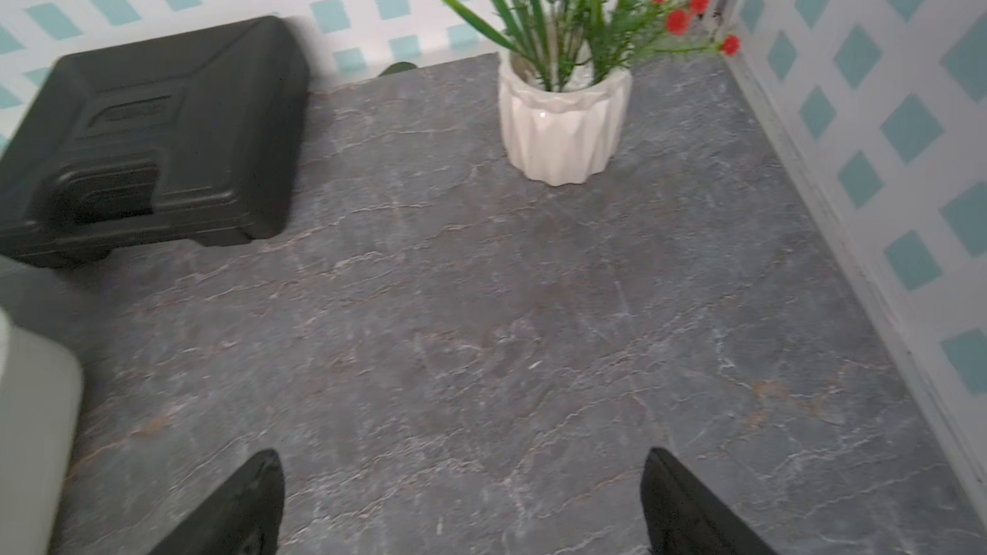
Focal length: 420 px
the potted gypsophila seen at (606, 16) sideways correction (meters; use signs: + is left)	-0.08
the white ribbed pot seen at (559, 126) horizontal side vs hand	right
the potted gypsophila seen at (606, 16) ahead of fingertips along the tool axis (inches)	8
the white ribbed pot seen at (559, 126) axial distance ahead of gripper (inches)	8
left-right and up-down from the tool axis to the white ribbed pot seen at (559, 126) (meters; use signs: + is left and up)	[-0.06, 0.03]
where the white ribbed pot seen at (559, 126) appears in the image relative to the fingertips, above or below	above
